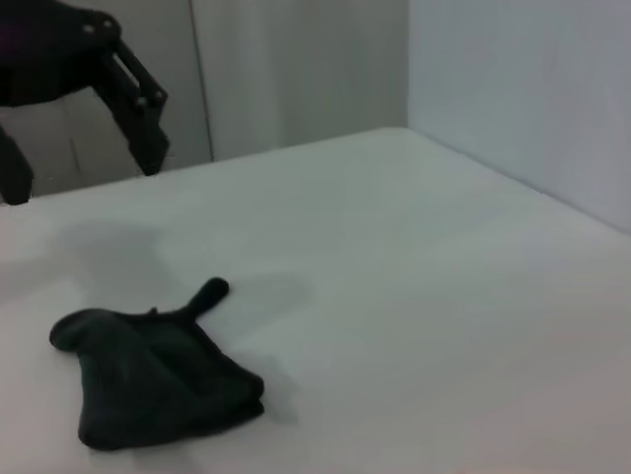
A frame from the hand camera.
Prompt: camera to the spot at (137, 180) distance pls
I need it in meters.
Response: 0.69

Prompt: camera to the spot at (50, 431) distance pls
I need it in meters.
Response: 0.40

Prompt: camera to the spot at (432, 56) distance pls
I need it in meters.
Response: 0.73

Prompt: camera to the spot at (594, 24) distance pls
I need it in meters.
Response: 0.55

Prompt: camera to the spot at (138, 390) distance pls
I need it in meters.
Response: 0.39

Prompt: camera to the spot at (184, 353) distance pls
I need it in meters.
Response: 0.42

